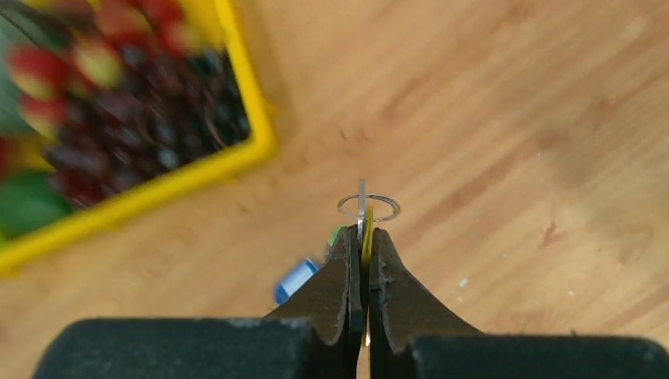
Prompt: Hey, which is nearer the camera, the yellow-tagged key at 368,225 or point 154,130?
Response: the yellow-tagged key at 368,225

Prompt: Which is at a greater distance from the camera, point 509,181 or point 278,123?
Response: point 278,123

Prompt: how far away is point 502,306 from the camera in this shot
[centimetres]
Response: approximately 32cm

